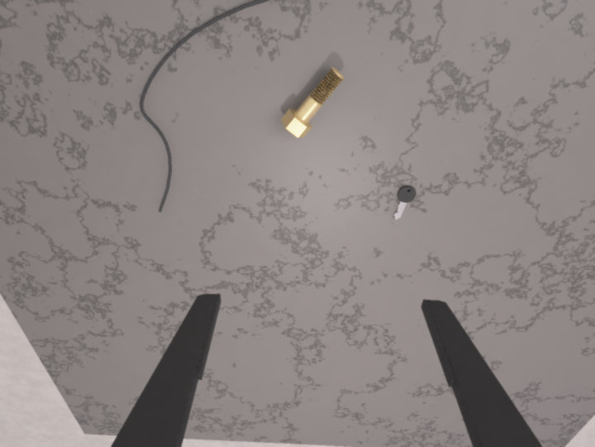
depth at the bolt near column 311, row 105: 33.8 centimeters
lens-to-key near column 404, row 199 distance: 41.1 centimeters
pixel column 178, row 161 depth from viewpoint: 39.7 centimeters
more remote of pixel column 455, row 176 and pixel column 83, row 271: pixel column 83, row 271
